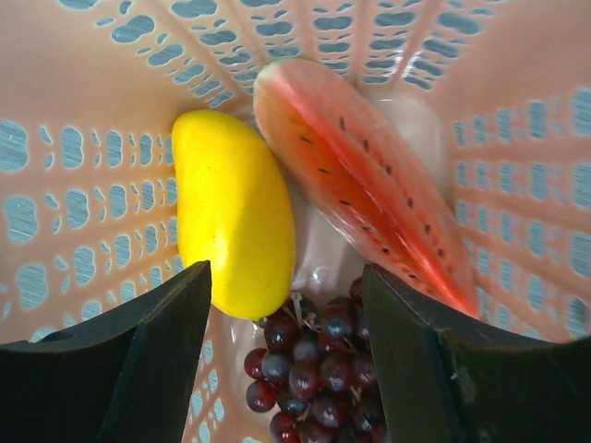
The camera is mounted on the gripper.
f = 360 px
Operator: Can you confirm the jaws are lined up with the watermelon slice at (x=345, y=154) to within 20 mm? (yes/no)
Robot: no
